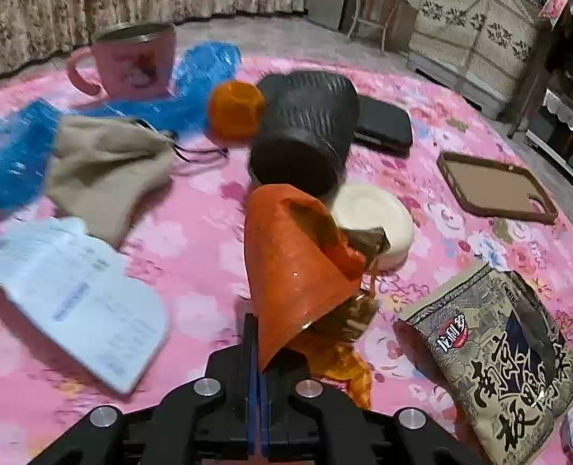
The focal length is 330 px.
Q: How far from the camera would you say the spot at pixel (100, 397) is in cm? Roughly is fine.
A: About 11 cm
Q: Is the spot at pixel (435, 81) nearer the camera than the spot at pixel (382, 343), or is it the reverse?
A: The spot at pixel (382, 343)
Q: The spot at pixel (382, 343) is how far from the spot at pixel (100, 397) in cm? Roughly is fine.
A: About 14 cm
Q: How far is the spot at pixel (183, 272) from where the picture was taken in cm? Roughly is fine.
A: About 17 cm
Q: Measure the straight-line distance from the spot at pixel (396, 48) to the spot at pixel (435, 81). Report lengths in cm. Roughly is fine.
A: About 57 cm
